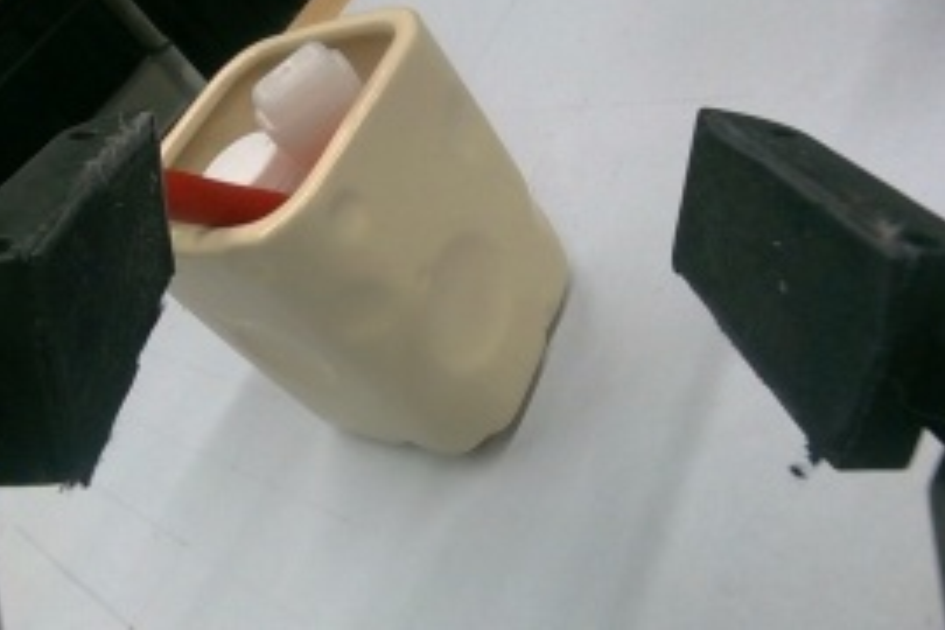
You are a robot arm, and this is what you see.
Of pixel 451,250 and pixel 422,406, pixel 451,250 is higher.
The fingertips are 128 millimeters off the tabletop.
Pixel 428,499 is 0 millimeters above the tabletop.
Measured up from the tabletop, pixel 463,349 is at 44 millimeters.
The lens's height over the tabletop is 189 millimeters.
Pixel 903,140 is 0 millimeters above the tabletop.
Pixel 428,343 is 55 millimeters above the tabletop.
